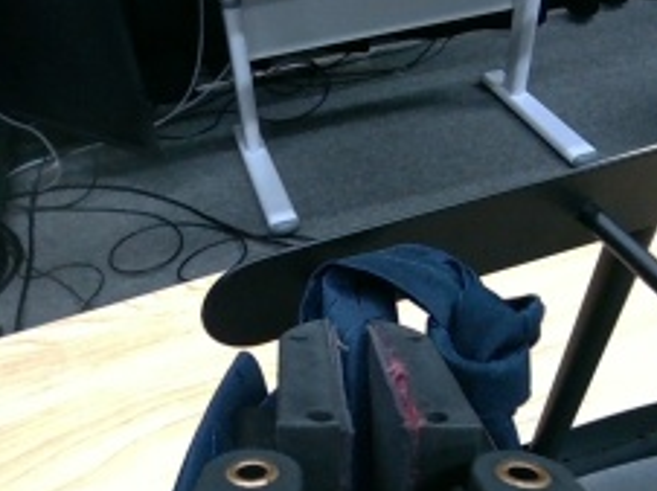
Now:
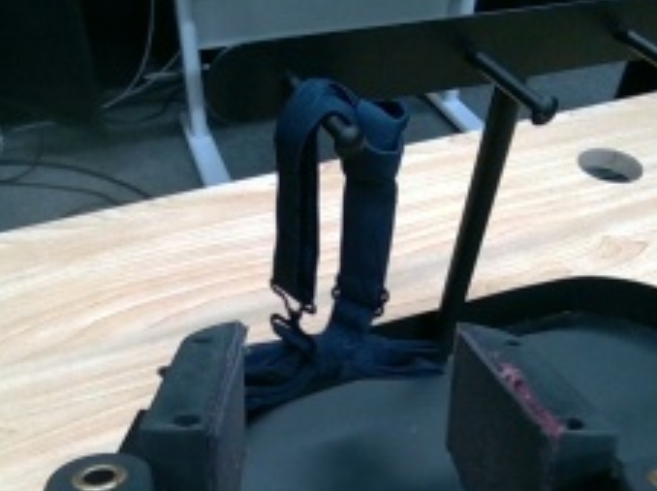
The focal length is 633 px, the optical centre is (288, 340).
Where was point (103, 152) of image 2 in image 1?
[158, 171]
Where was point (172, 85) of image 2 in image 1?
[225, 95]
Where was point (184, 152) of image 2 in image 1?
[239, 166]
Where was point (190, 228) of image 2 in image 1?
hidden
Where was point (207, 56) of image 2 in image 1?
[259, 66]
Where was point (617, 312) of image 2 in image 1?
out of view
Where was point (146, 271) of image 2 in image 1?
[183, 376]
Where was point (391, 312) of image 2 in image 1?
hidden
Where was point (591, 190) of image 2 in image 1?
out of view
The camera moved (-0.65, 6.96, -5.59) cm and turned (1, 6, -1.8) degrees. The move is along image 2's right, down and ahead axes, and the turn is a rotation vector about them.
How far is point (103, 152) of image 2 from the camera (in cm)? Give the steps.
In image 1: (158, 171)
Lens distortion: small
With the camera's turn undone = (158, 171) rotated by (-1, -6, 1.8) degrees = (93, 173)
Disparity in y = 173 - 152 = 21 px
Pixels from centre = 173 - 340 = -167 px
Depth = (focal length * move down - pixels from centre * move ahead) / disparity = (633 * 6.96 - (-167) * (-5.59)) / 21 = (4405.68 - 933.53) / 21 = 3472.15 / 21 = 165.3 cm
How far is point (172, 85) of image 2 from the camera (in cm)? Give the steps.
In image 1: (225, 95)
Lens distortion: small
With the camera's turn undone = (225, 95) rotated by (-1, -6, 1.8) degrees = (165, 101)
Disparity in y = 101 - 85 = 16 px
Pixels from centre = 101 - 340 = -239 px
Depth = (focal length * move down - pixels from centre * move ahead) / disparity = (633 * 6.96 - (-239) * (-5.59)) / 16 = (4405.68 - 1336.01) / 16 = 3069.67 / 16 = 191.9 cm
